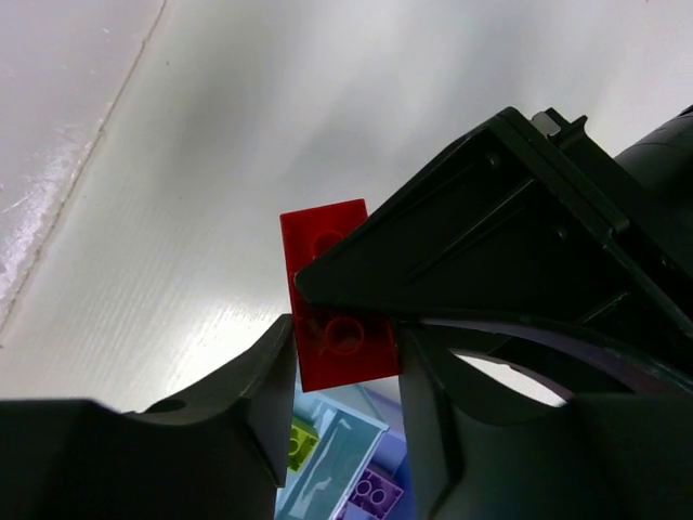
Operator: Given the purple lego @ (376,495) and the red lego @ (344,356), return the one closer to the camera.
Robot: The red lego
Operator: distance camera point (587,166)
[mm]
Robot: 125 mm
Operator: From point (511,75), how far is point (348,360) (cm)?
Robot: 32 cm
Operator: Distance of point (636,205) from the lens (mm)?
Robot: 119 mm
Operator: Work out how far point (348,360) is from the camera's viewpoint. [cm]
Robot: 13 cm
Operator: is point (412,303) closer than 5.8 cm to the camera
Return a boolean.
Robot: False
